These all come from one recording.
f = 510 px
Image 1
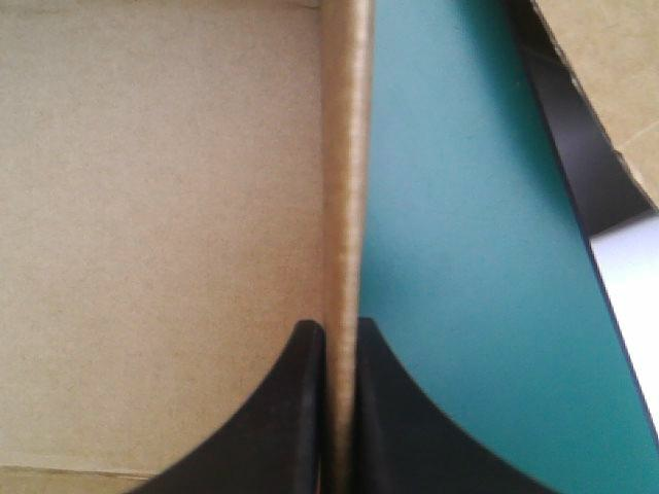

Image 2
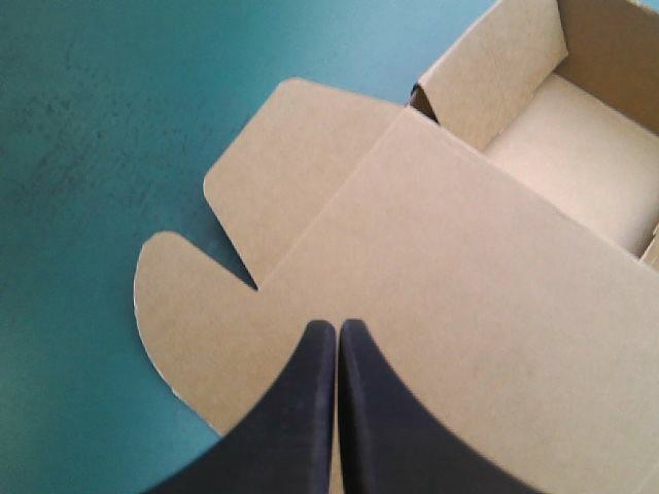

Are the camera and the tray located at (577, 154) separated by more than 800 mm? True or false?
False.
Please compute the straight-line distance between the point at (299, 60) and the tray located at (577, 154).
283 mm.
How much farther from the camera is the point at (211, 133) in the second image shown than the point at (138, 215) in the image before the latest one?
297 mm.
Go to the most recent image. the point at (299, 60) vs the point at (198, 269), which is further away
The point at (299, 60).
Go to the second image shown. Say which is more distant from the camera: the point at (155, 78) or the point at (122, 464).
The point at (155, 78).
